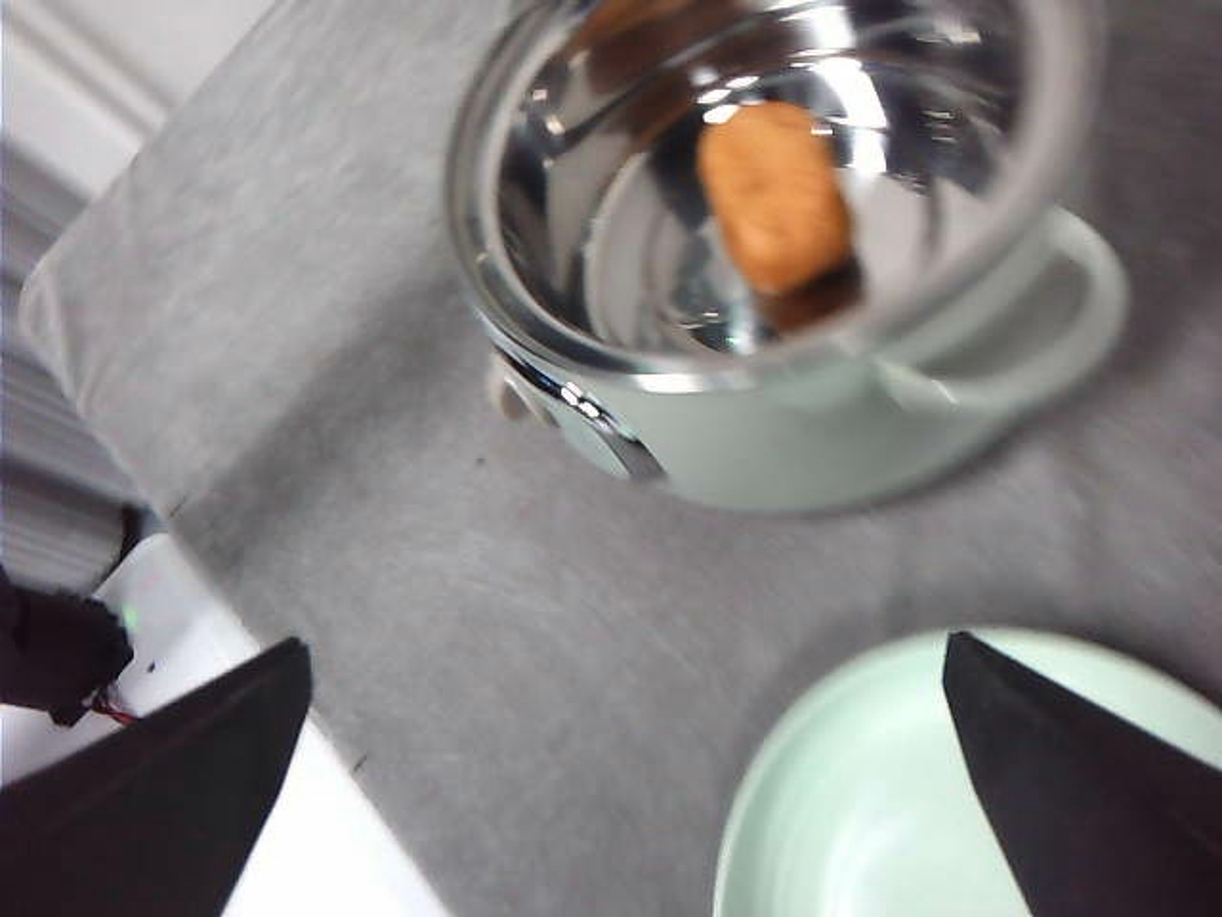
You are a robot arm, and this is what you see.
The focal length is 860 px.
the orange-brown potato at (x=766, y=167) span across (centimeters)	4.8
Distance (the green plate at (x=854, y=816), the orange-brown potato at (x=766, y=167)) (centimeters)	24.8
camera depth of the orange-brown potato at (x=766, y=167) (centimeters)	33.8
